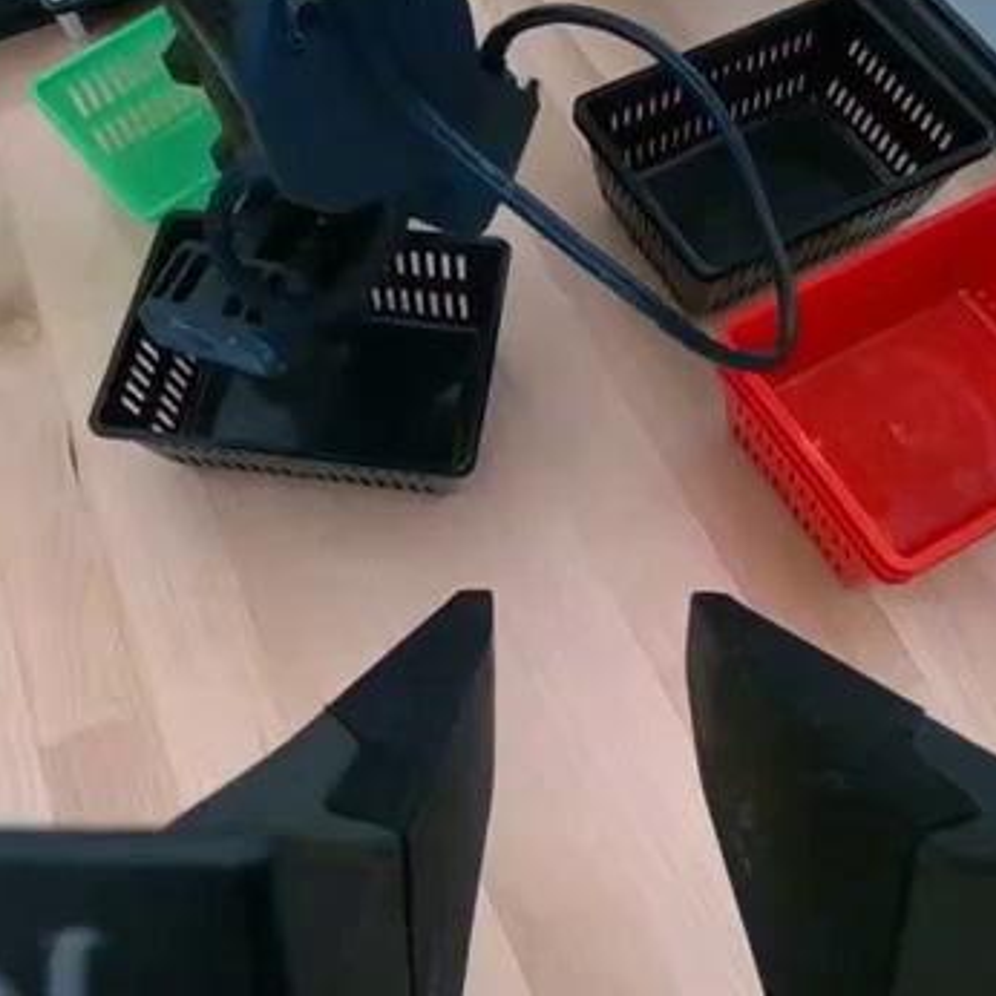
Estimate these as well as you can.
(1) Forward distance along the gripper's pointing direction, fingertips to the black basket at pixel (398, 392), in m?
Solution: 0.318 m
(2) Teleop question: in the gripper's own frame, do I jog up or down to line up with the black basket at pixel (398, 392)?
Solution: down
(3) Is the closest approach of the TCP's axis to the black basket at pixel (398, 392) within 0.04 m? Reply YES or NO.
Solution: NO
